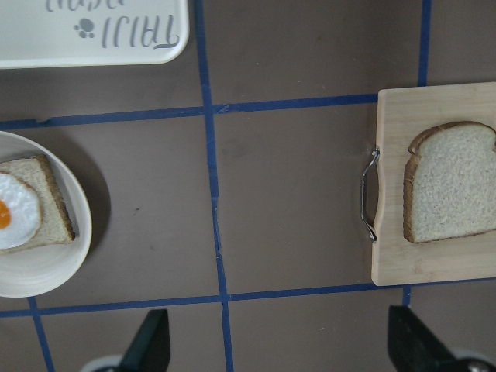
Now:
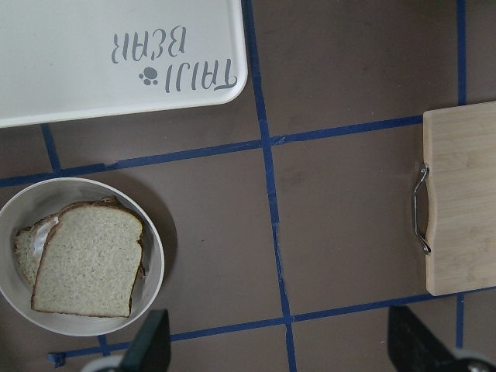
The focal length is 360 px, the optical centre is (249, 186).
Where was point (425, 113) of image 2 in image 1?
[380, 92]
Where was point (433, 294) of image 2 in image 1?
[377, 284]
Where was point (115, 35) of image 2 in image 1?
out of view
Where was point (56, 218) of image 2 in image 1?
out of view
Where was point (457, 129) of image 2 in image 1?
[412, 112]
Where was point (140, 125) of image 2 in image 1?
[74, 81]
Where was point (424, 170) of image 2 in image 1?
[375, 153]
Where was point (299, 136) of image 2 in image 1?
[244, 106]
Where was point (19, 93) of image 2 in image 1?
out of view
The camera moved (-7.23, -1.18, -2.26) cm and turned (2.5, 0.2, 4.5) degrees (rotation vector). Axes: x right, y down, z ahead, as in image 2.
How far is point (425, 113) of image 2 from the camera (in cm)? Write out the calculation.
Match in image 1: (380, 92)
Lens distortion: small
With the camera's turn undone = (380, 92) rotated by (-2.5, -0.2, -4.5) degrees = (370, 99)
Shift in x = 370 - 425 = -55 px
Pixels from centre = 370 - 249 = 121 px
Depth = (focal length * move right - pixels from centre * move ahead) / shift = (360 * (-7.23) - 121 * (-2.26)) / (-55) = (-2602.8 - (-273.46)) / (-55) = -2329.34 / (-55) = 42.4 cm
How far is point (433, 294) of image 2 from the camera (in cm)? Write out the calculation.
Match in image 1: (377, 284)
Lens distortion: small
With the camera's turn undone = (377, 284) rotated by (-2.5, -0.2, -4.5) degrees = (385, 290)
Shift in x = 385 - 433 = -48 px
Pixels from centre = 385 - 249 = 136 px
Depth = (focal length * move right - pixels from centre * move ahead) / shift = (360 * (-7.23) - 136 * (-2.26)) / (-48) = (-2602.8 - (-307.36)) / (-48) = -2295.44 / (-48) = 47.8 cm
